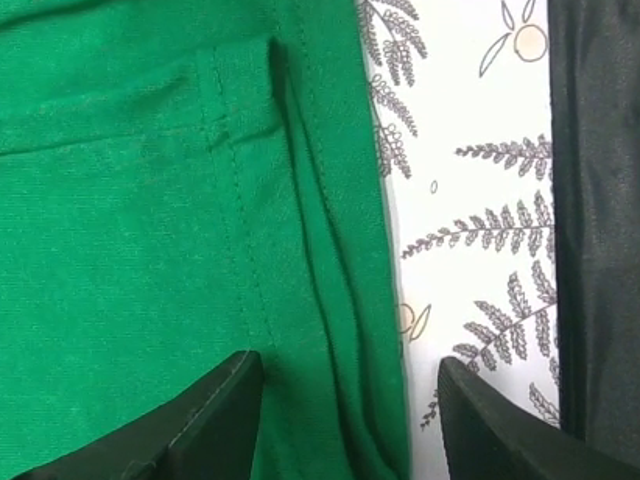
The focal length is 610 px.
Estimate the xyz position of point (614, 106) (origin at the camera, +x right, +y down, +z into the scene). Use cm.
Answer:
(7.0, -3.1, 14.3)

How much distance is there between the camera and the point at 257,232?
0.502ft

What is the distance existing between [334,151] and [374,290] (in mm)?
35

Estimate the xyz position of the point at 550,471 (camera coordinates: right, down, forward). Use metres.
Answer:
(0.029, 0.029, 0.074)

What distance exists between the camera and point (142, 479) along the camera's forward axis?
0.239 feet

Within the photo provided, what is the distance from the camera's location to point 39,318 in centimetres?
16.4

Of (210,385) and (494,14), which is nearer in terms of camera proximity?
(210,385)

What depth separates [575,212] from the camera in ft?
0.473

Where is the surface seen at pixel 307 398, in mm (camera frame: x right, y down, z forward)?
(-3, 40, 150)

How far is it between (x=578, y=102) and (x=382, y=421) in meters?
0.091

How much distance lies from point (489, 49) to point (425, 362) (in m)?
0.077

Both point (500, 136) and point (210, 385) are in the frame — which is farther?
point (500, 136)

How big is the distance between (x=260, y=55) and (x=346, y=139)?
2.8 centimetres

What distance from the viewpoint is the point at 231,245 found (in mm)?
154

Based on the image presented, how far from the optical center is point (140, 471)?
76 mm

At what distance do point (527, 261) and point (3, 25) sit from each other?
14.5 centimetres

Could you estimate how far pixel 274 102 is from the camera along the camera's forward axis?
0.150 metres

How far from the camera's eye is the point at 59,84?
0.163 meters

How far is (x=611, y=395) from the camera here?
14.2 cm

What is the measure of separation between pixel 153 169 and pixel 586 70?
108 mm
